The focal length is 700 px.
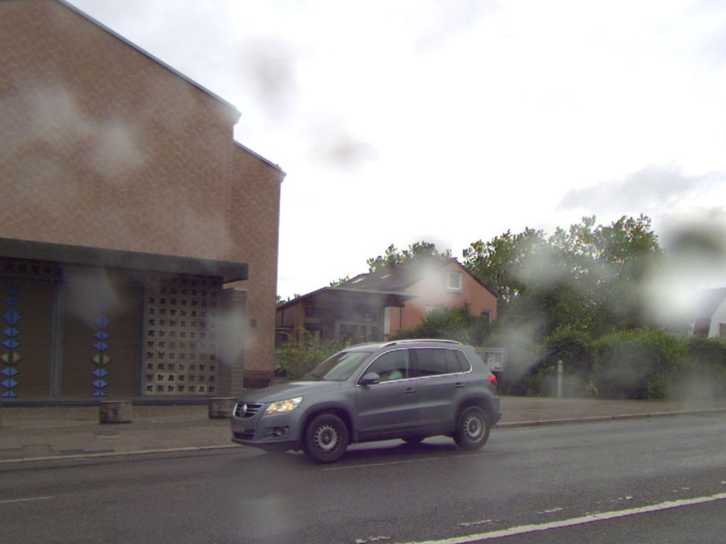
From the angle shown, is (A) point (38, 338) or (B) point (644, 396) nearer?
(A) point (38, 338)

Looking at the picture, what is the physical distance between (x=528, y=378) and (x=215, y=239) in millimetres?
12099

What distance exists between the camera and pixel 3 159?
71.1ft

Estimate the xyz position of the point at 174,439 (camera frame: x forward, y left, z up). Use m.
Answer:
(11.14, 3.03, -2.61)

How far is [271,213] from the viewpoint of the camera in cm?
2903

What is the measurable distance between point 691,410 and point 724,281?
6100cm

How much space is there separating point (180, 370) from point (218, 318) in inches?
72.0

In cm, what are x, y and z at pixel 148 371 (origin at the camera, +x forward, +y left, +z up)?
(1979, 611, -275)

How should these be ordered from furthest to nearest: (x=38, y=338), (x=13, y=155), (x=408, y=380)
1. (x=13, y=155)
2. (x=38, y=338)
3. (x=408, y=380)

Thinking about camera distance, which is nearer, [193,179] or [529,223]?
[193,179]

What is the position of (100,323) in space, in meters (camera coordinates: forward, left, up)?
(19.37, 7.23, -1.39)

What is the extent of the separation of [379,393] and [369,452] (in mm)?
805

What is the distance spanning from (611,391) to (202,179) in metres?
15.3

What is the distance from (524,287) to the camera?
49.1 meters

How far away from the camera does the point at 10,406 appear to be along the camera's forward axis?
623 inches

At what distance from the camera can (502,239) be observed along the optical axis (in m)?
79.5

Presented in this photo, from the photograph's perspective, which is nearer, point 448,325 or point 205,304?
point 205,304

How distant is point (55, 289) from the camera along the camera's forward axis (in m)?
18.9

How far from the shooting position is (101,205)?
2308 centimetres

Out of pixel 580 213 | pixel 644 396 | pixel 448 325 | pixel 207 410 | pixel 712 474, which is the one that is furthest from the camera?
pixel 580 213

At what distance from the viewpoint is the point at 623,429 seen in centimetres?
1242

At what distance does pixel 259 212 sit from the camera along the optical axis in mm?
28736

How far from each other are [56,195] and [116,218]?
1.88 metres
